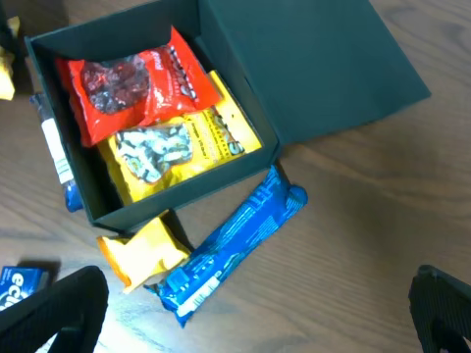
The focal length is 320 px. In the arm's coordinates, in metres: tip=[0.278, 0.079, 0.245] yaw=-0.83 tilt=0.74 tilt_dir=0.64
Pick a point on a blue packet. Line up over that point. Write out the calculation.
Blue packet: pixel (278, 199)
Spot straight below the gripper: (233, 279)
Gap right in the picture: about 0.040 m
Gap up in the picture: about 0.077 m
Picture right, in the arm's axes = (cos(yaw), sin(yaw)) = (cos(-0.83), sin(-0.83)) = (0.675, -0.738)
Picture up, in the arm's axes = (-sin(yaw), cos(yaw)) = (0.738, 0.675)
Move = gap right * picture right + gap up * picture up = 0.040 * (0.675, -0.738) + 0.077 * (0.738, 0.675) = (0.084, 0.022) m
Goal = tip + move = (0.278, 0.079) + (0.084, 0.022) = (0.362, 0.101) m
Length of the move = sqrt(0.084^2 + 0.022^2) = 0.087 m
Already lined up (within 0.02 m)? 0.087 >= 0.02, so no
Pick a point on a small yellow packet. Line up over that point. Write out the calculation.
Small yellow packet: pixel (144, 255)
Spot straight below the gripper: (233, 279)
Gap right in the picture: about -0.087 m
Gap up in the picture: about 0.021 m
Picture right, in the arm's axes = (cos(yaw), sin(yaw)) = (cos(-0.83), sin(-0.83)) = (0.675, -0.738)
Picture up, in the arm's axes = (-sin(yaw), cos(yaw)) = (0.738, 0.675)
Move = gap right * picture right + gap up * picture up = -0.087 * (0.675, -0.738) + 0.021 * (0.738, 0.675) = (-0.043, 0.078) m
Goal = tip + move = (0.278, 0.079) + (-0.043, 0.078) = (0.235, 0.157) m
Length of the move = sqrt((-0.043)^2 + 0.078^2) = 0.089 m
Already lined up (within 0.02 m)? 0.089 >= 0.02, so no
